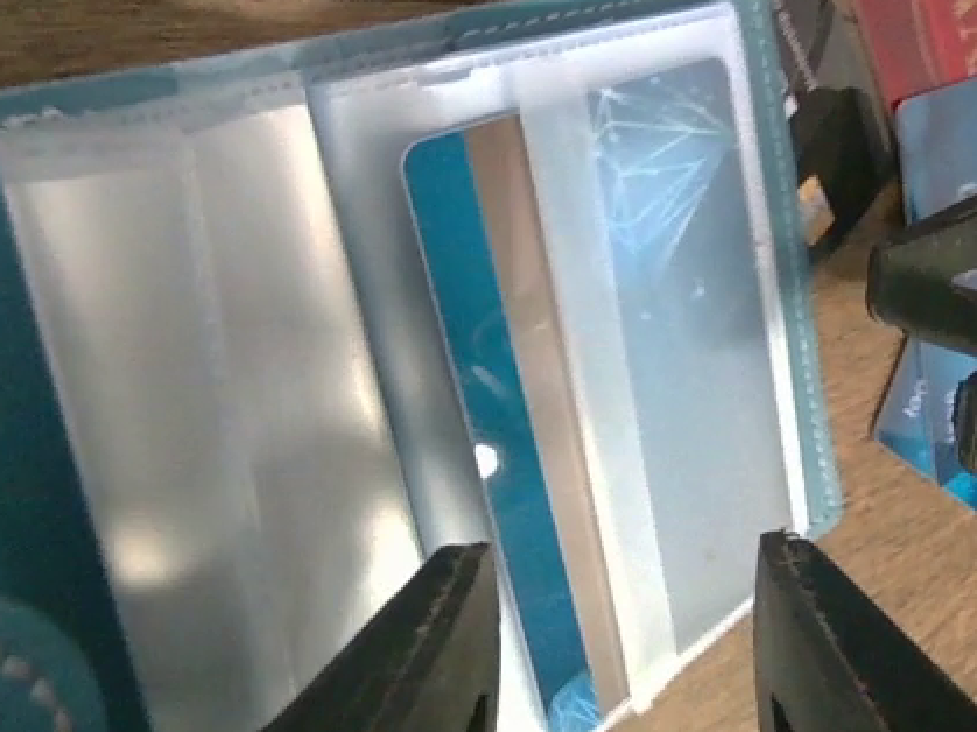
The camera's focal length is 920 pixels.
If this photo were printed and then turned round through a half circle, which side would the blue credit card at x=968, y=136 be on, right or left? Left
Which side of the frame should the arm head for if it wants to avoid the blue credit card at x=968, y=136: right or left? Left
